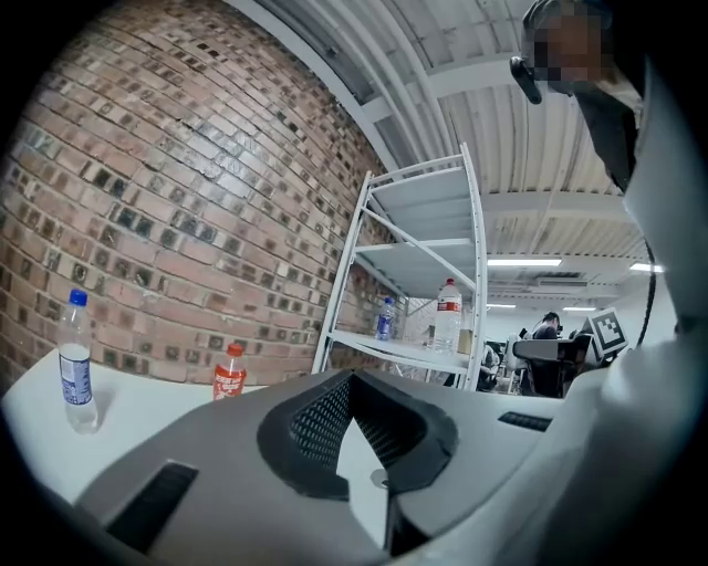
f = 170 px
> Tell me which of the red-labelled bottle at pixel (x=229, y=373) and point (x=319, y=348) is more distant from the lens.
Point (x=319, y=348).
> Point (x=397, y=343) or point (x=399, y=303), which one's closer?
Point (x=397, y=343).
> Estimate how far the red-labelled bottle at pixel (x=229, y=373) lies from point (x=498, y=297) in the physical scene.
About 5.506 m.
